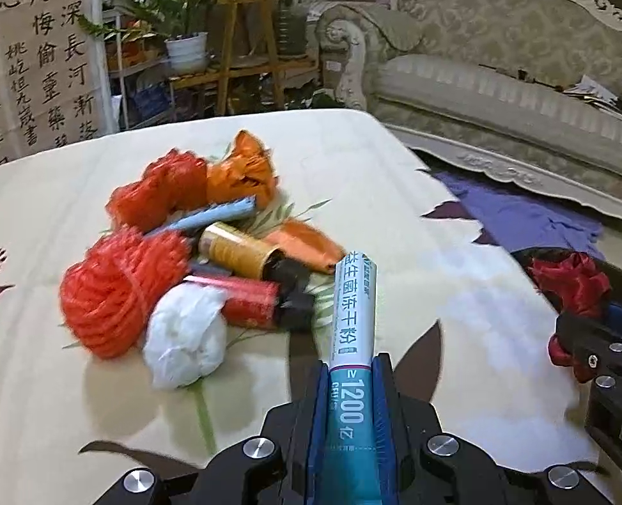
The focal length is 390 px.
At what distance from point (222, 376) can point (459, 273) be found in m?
0.156

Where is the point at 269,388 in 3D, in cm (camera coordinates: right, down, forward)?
(-2.0, 6.3, 17.5)

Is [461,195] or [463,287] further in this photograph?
[461,195]

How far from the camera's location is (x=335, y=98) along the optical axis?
173.9 cm

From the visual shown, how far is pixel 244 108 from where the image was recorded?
146.6 cm

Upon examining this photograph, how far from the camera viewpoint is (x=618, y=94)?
4.807 feet

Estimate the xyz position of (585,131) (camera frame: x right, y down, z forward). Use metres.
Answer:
(1.062, -0.501, 1.218)

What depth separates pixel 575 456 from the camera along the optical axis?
0.445 feet

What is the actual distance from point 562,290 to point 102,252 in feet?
0.743

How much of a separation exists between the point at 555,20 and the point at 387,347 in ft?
7.370

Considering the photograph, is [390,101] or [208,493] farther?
[390,101]

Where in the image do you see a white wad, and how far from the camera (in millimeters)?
[188, 335], 160 millimeters

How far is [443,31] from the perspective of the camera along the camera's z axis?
1.840 metres

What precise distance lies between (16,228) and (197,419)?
0.263 meters

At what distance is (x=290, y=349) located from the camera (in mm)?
193

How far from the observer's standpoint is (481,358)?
18.5 centimetres

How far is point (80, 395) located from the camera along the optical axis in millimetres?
165

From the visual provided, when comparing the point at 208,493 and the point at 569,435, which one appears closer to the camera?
the point at 208,493
